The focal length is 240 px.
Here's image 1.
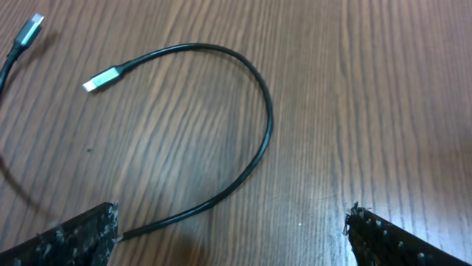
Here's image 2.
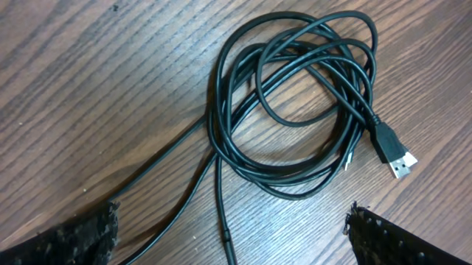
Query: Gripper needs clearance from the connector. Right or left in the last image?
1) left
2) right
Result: 1)
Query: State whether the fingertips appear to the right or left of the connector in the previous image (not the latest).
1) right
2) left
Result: 1)
